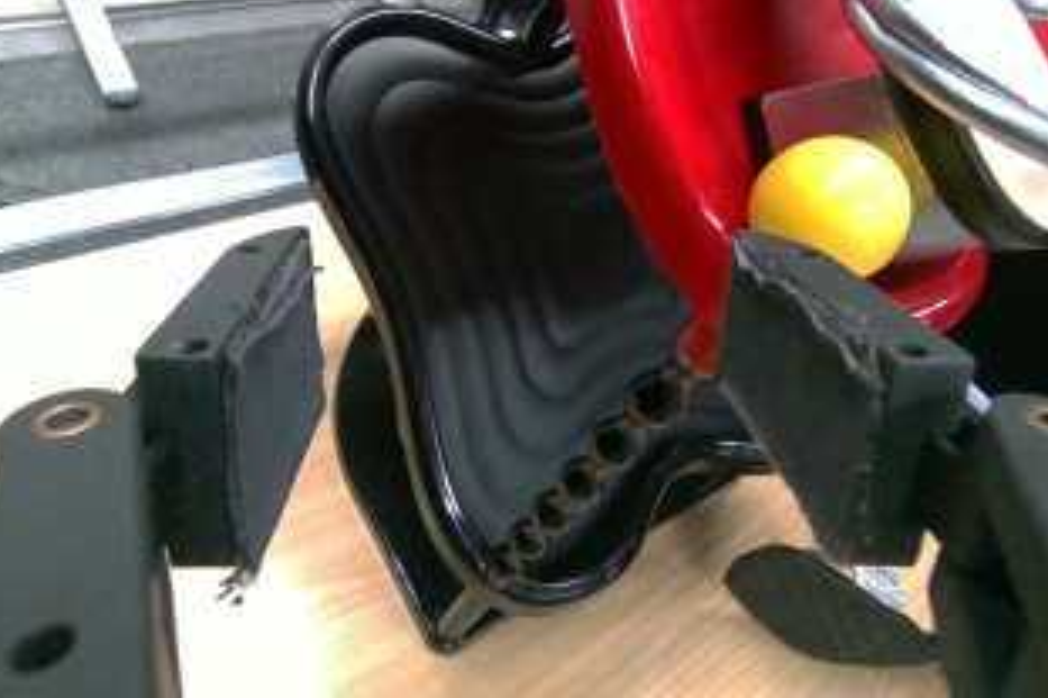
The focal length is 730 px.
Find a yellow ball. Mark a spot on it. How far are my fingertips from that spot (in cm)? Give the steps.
Where the fingertips would meet: at (507, 261), depth ≈ 10.8 cm
Yellow ball: at (830, 200), depth ≈ 14.4 cm
Forward = object depth - fingertip depth = 14.4 - 10.8 = 3.6 cm
Right of the fingertips ≈ 6.5 cm
Down from the fingertips ≈ -1.4 cm
Total distance = sqrt(forward^2 + right^2 + down^2) = sqrt(3.6^2 + 6.5^2 + (-1.4)^2) = 7.6 cm
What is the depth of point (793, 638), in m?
0.451
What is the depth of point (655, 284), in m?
0.430
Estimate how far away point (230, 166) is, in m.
1.443
